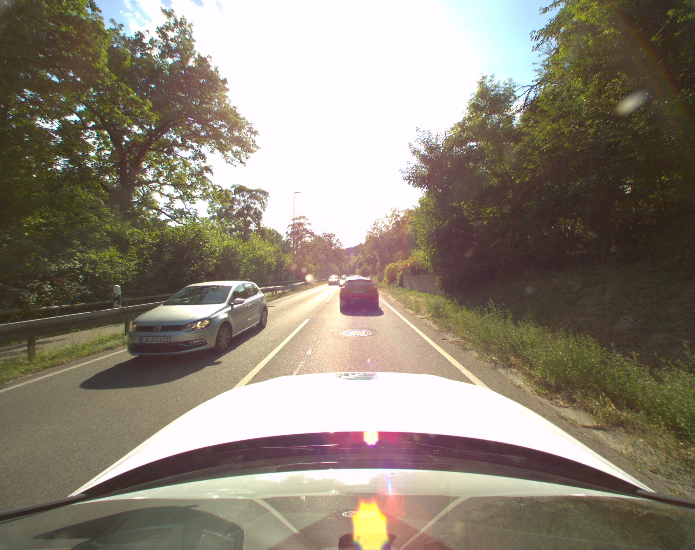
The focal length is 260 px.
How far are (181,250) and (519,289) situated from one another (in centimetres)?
1590

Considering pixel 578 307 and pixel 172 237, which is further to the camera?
pixel 172 237

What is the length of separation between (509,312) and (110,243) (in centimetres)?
1518

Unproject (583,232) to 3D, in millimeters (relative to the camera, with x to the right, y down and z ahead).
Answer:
(7427, -1307, 8361)

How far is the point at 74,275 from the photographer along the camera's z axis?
10.3m

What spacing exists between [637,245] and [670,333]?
14.3 feet

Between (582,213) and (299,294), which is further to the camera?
(299,294)

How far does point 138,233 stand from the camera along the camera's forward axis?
44.6ft

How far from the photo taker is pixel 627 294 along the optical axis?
5.30m

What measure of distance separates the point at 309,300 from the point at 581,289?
42.1 feet

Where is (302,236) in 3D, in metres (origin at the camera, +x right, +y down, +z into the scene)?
(-10.19, -7.49, 53.06)

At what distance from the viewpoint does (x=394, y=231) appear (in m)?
49.8

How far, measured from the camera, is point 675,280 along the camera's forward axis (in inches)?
197

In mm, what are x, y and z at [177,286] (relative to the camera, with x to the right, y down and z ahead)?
(-9599, 717, 14255)

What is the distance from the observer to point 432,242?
13.0 m

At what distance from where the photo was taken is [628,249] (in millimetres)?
7265

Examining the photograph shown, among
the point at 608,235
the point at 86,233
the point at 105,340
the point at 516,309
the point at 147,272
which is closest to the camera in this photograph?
the point at 105,340

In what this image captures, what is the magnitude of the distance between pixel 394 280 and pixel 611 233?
22.0 metres

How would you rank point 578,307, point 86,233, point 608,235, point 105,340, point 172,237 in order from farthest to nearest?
point 172,237, point 86,233, point 608,235, point 105,340, point 578,307

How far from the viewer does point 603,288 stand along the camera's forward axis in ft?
19.3

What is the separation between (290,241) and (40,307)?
1909 inches

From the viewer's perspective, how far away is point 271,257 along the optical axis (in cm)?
3069

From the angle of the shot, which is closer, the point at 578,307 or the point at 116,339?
the point at 578,307
